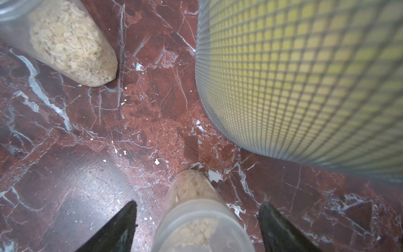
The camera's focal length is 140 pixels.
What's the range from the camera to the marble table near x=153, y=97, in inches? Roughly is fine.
8 inches
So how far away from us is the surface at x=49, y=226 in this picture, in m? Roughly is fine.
0.17 metres
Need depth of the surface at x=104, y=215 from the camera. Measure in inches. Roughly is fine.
7 inches
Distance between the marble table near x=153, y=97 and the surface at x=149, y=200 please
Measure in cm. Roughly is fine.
12 centimetres
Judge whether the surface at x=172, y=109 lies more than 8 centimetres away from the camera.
yes
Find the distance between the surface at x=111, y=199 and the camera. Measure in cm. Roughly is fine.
18 centimetres
